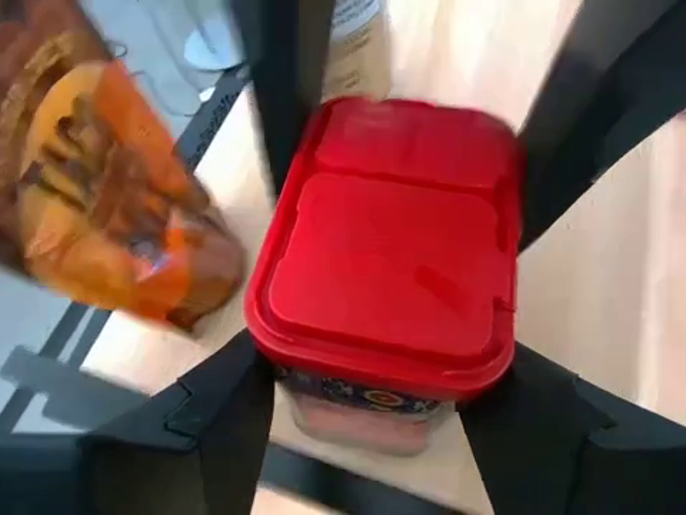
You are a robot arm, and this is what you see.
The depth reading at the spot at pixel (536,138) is 9.7 cm.
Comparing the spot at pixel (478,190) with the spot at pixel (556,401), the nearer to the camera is the spot at pixel (556,401).
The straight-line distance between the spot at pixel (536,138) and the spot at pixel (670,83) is 2.5 cm.
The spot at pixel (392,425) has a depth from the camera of 10.1 cm.
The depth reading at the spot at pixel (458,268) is 8.1 cm.
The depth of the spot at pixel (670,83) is 7.7 cm.
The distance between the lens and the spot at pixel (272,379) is 9.1 cm.
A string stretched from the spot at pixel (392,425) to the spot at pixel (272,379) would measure 2.9 cm.
